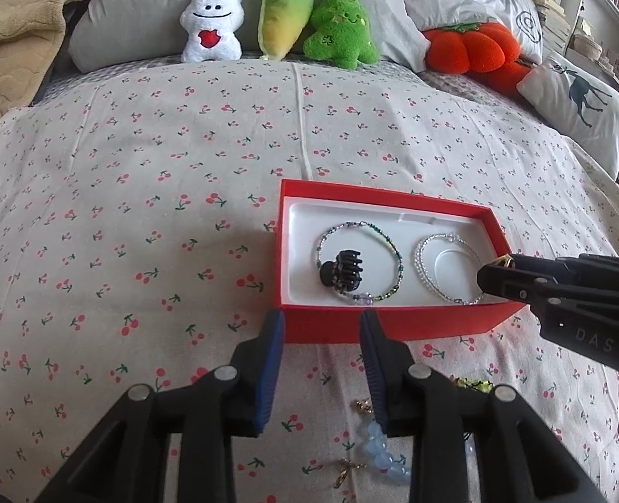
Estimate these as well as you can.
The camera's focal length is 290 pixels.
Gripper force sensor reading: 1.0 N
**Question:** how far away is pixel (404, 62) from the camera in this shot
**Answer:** Around 624 mm

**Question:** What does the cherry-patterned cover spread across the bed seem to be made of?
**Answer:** It seems to be made of woven fabric, such as cotton.

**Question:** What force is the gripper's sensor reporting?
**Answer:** The gripper's force sensor is reporting 1.0 N.

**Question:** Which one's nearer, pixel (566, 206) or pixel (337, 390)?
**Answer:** Pixel (337, 390)

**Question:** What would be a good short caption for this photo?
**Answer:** Robot grippers near a box of accessories

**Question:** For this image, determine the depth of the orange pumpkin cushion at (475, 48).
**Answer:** Around 542 mm

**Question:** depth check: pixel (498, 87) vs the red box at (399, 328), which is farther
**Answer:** Pixel (498, 87)

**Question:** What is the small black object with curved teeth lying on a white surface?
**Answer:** A hair claw clip

